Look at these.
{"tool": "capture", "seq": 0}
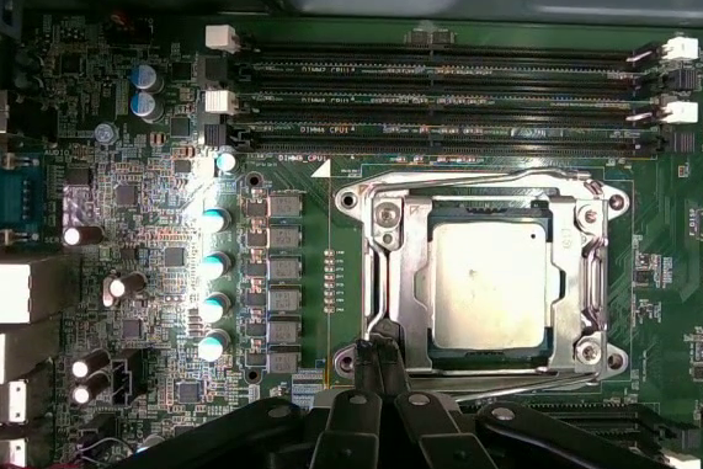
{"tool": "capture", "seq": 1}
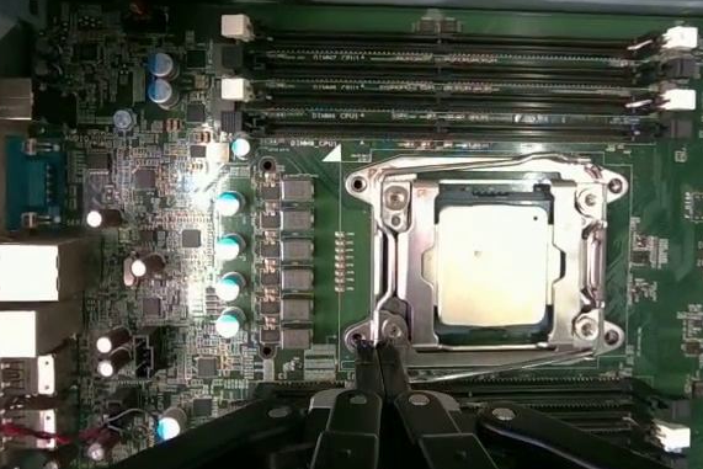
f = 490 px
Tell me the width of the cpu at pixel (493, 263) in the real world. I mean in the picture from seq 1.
Approx. 4.1cm
